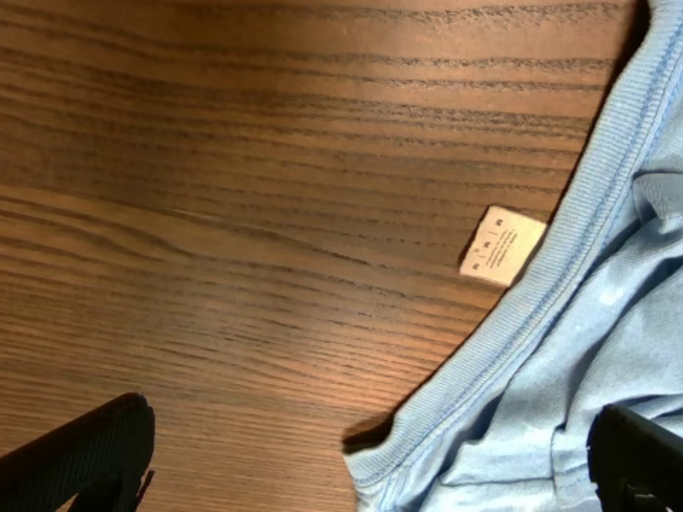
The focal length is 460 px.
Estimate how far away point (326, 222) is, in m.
0.155
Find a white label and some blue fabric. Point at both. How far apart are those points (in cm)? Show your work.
White label: at (510, 233), depth: about 16.1 cm
Blue fabric: at (662, 315), depth: about 16.4 cm
Gap in the image plane: about 6.2 cm
Depth gap = 16.4 - 16.1 = 0.3 cm
Distance = sqrt(gap in the image plane^2 + depth gap^2) = sqrt(6.2^2 + 0.3^2) = 6.2 cm
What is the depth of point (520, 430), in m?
0.189
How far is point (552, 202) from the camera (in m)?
0.157
